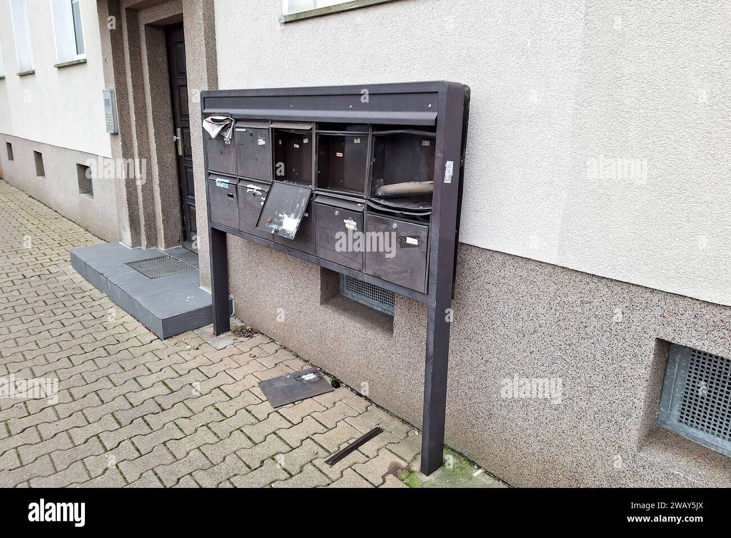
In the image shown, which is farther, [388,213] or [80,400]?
[80,400]

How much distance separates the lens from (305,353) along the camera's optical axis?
4.81 meters

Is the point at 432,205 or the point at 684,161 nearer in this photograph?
the point at 684,161

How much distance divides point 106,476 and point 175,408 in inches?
31.9

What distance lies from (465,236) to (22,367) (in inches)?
161

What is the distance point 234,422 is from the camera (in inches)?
152

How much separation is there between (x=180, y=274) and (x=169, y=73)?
2818mm

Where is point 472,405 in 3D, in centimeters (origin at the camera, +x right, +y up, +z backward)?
(69, -89, -337)

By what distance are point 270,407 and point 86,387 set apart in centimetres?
161

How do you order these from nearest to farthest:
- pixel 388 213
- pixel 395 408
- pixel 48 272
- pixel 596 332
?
pixel 596 332
pixel 388 213
pixel 395 408
pixel 48 272

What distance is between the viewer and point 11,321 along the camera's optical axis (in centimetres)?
559

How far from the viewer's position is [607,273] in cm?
256

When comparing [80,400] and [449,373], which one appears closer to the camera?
[449,373]

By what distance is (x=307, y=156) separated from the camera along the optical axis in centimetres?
405

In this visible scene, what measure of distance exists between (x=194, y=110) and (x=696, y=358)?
16.1 feet

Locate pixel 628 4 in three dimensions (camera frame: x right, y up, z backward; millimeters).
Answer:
(1170, 1175, -2303)

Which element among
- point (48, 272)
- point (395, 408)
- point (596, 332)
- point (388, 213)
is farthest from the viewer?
point (48, 272)

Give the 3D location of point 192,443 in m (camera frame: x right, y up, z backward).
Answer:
(-1.21, -1.22, -3.62)

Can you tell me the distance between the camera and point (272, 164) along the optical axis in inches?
163

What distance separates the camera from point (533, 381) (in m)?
2.99

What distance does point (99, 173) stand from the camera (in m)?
8.14

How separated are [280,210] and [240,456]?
1.78m

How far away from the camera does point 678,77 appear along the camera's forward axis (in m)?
2.19
